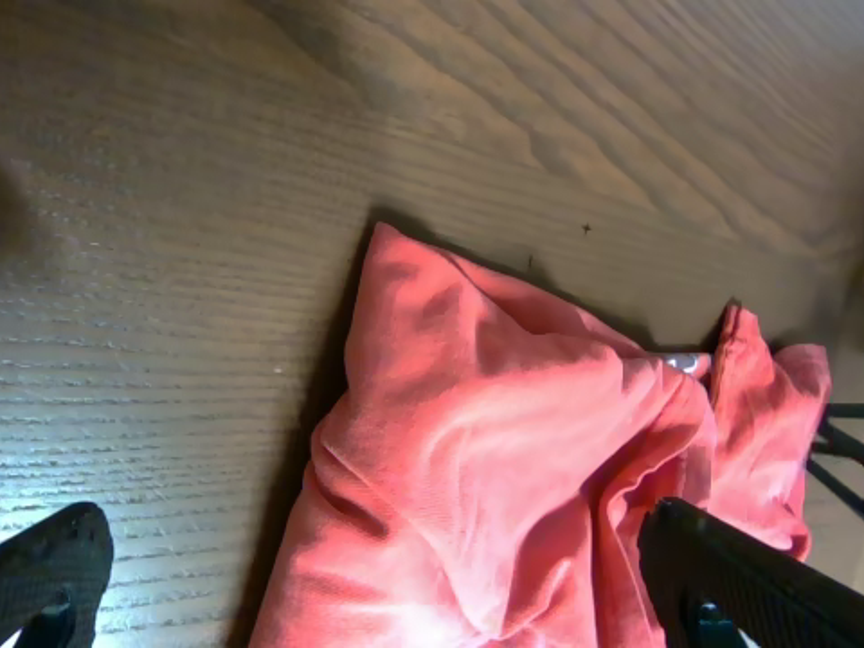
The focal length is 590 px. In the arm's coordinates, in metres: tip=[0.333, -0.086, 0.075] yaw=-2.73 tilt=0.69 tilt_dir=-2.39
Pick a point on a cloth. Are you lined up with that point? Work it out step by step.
Cloth: pixel (513, 431)
Where the gripper would land if lowered straight down: (180, 381)
Offset right in the image ≈ 0.101 m
Offset up in the image ≈ -0.028 m
Image right, in the arm's axes = (cos(yaw), sin(yaw)) = (cos(-2.73), sin(-2.73)) = (-0.916, -0.400)
Image up, in the arm's axes = (-sin(yaw), cos(yaw)) = (0.400, -0.916)
Move = offset right × image right + offset up × image up = 0.101 × (-0.916, -0.400) + (-0.028) × (0.400, -0.916) = (-0.104, -0.015) m
New position = tip + move = (0.333, -0.086) + (-0.104, -0.015) = (0.229, -0.101) m
Distance to move = √((-0.104)² + (-0.015)²) = 0.105 m
Lined up (within 0.02 m)? 0.105 ≥ 0.02, so no
